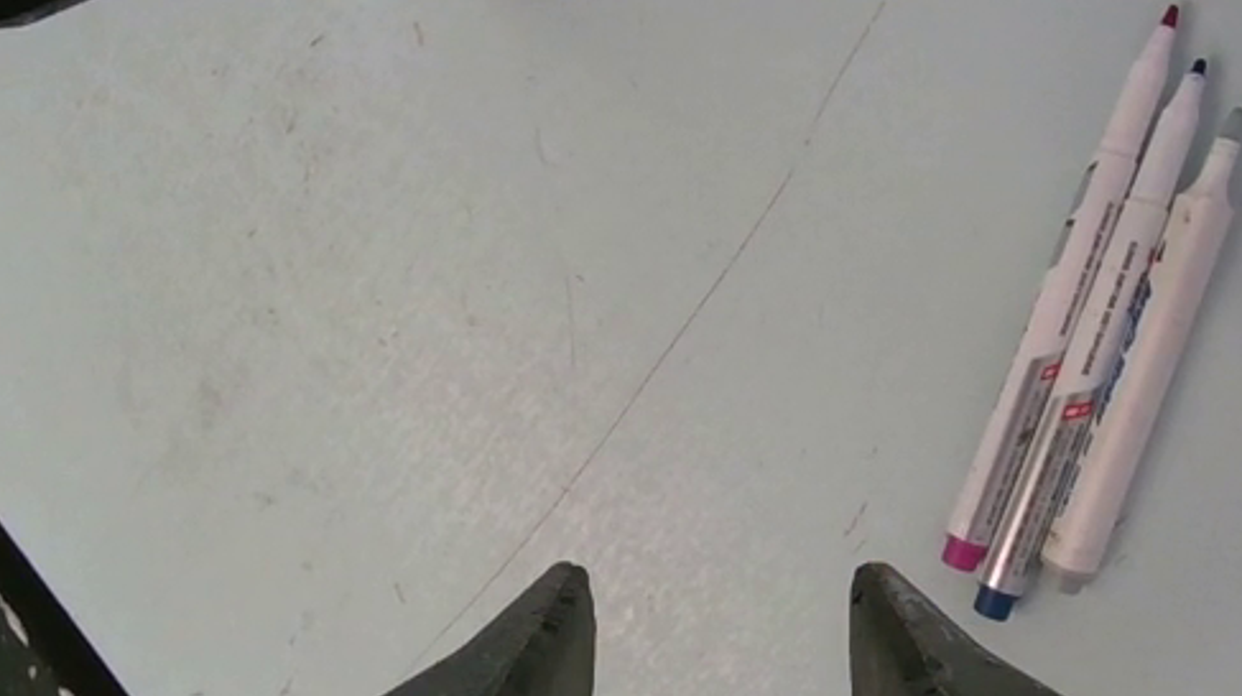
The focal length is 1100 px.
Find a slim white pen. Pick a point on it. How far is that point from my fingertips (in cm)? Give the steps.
Where the fingertips would meet: at (717, 590), depth ≈ 14.9 cm
Slim white pen: at (988, 488), depth ≈ 25.5 cm
Forward = object depth - fingertip depth = 25.5 - 14.9 = 10.6 cm
Right of the fingertips ≈ 6.2 cm
Down from the fingertips ≈ -1.1 cm
Total distance = √(forward² + right² + down²) = √(10.6² + 6.2² + (-1.1)²) = 12.3 cm
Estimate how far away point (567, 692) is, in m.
0.128
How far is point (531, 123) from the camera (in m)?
0.304
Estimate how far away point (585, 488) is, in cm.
30.6
